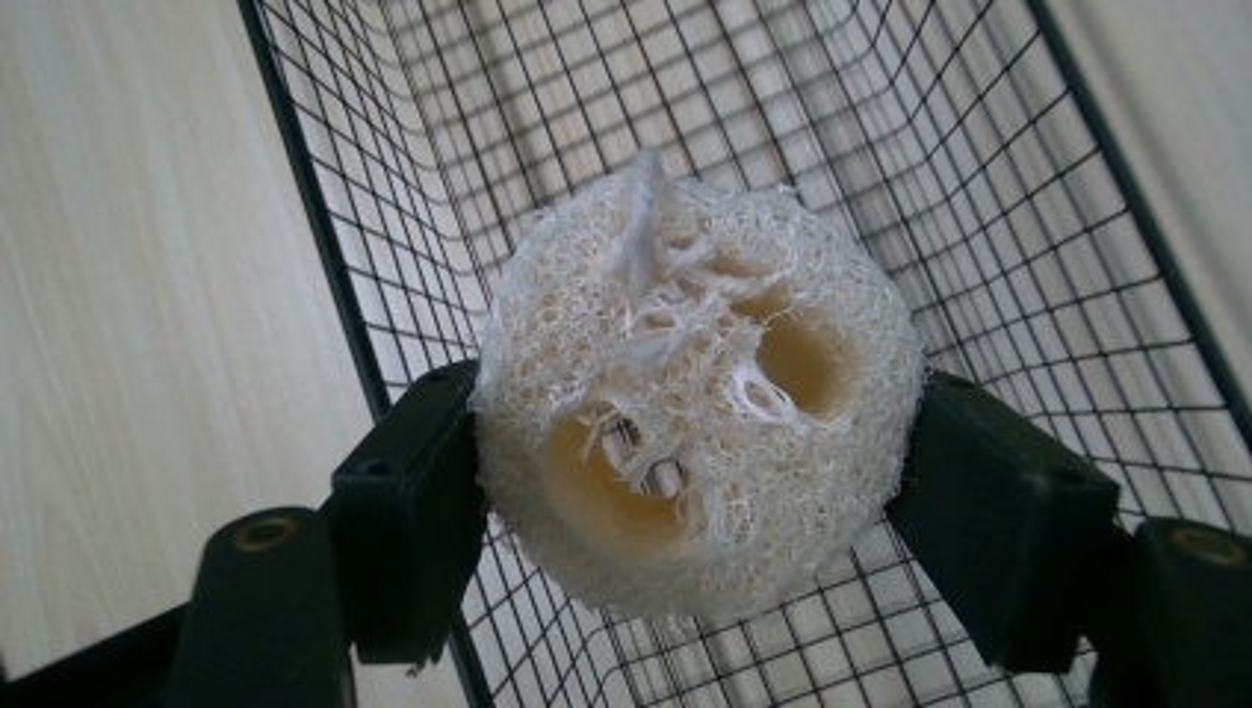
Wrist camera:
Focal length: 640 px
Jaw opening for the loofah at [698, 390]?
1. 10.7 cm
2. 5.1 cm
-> 2
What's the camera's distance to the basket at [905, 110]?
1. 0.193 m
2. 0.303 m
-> 1
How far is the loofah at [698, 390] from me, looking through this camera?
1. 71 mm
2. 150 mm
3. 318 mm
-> 1
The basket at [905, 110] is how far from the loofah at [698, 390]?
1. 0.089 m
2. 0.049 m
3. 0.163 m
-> 3
